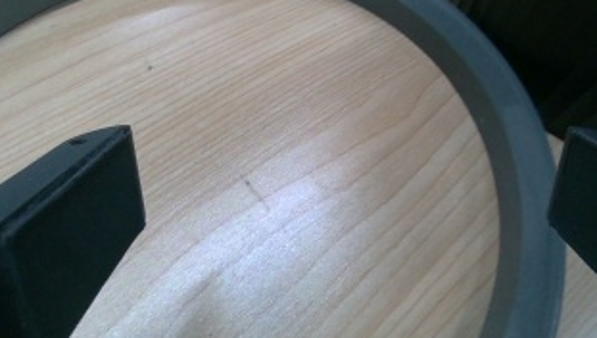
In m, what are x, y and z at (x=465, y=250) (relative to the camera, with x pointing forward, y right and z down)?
(0.153, 0.062, 0.030)

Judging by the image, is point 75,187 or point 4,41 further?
point 4,41

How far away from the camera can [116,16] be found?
195 millimetres

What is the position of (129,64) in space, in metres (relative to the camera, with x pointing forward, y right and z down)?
(0.183, -0.073, -0.046)

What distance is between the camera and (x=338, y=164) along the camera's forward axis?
0.545ft

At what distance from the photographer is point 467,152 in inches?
6.76

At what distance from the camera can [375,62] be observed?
0.191 meters

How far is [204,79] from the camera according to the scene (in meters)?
0.181

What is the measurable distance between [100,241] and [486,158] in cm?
14.9

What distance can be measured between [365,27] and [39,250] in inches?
6.87

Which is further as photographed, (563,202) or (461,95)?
(461,95)

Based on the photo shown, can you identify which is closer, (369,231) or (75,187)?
(75,187)

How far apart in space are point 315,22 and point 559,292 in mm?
152

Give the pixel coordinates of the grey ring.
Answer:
(492, 114)

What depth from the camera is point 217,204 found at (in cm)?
15.6

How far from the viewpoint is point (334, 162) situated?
0.166 metres

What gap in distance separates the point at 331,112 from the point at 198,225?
0.071 m

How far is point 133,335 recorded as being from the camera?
13.5 cm
